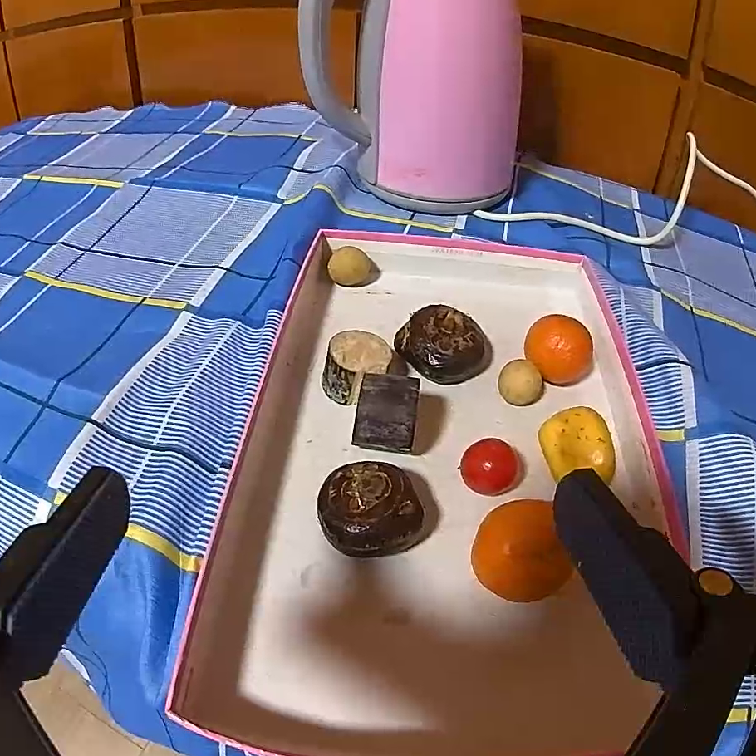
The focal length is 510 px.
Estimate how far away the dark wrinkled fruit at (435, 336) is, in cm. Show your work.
Actual span ~ 4.8 cm
Opposite edges: (412, 314), (475, 374)
Span in pixels = sqrt((475 - 412)**2 + (374 - 314)**2) = 87 px
Depth = focal length * actual span / span in pixels = 510 * 4.8 / 87 = 28.1 cm
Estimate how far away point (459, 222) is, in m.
0.412
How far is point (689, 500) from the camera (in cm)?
21.1
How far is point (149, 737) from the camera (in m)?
0.156
